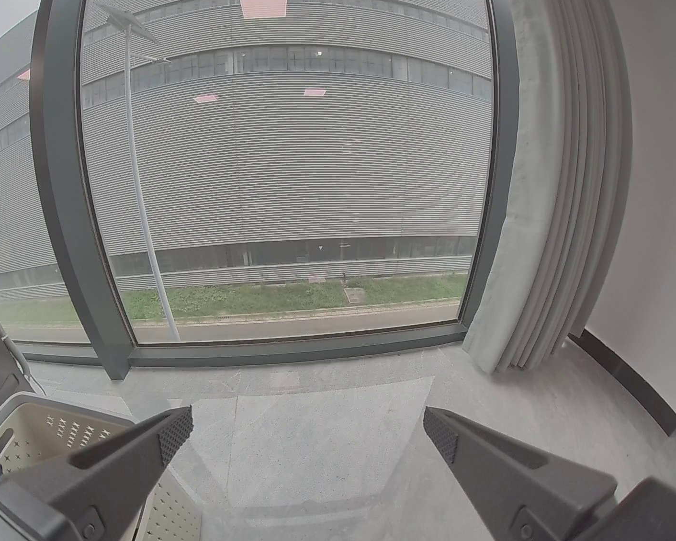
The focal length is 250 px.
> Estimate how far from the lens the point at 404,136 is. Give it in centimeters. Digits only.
76.0
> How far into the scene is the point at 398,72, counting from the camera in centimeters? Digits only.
67.4
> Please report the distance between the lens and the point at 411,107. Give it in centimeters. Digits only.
72.9
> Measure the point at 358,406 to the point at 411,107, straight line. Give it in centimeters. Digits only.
96.6
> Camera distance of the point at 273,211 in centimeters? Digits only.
75.6
